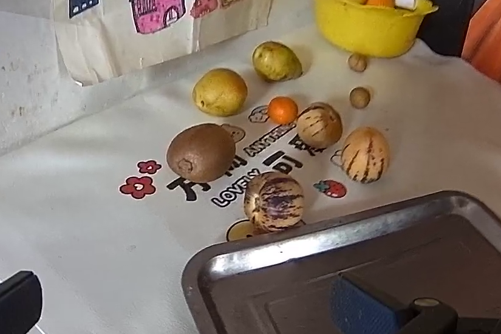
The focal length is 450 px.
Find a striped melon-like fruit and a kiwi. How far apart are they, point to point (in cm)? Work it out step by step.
Striped melon-like fruit: pixel (364, 147), depth ≈ 39.7 cm
Kiwi: pixel (203, 152), depth ≈ 38.8 cm
Offset across the image ≈ 15.2 cm
Depth offset = 39.7 - 38.8 = 0.9 cm
Straight-line distance = sqrt(offset across the image^2 + depth offset^2) = sqrt(15.2^2 + 0.9^2) = 15.2 cm
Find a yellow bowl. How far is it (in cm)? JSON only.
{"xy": [378, 31], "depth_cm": 60.6}
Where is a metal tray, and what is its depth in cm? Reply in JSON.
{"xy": [257, 297], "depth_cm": 30.9}
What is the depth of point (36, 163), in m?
0.426
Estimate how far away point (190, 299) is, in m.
0.290
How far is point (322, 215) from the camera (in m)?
0.386
